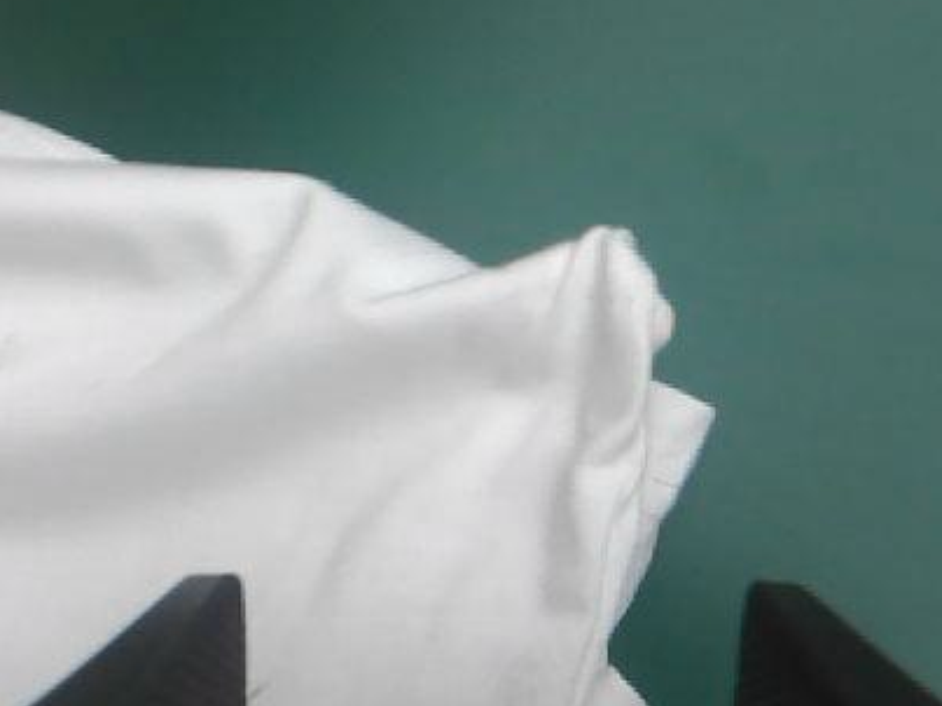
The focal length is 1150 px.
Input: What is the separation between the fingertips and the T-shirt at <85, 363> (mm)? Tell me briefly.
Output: The separation between the fingertips and the T-shirt at <85, 363> measures 129 mm.
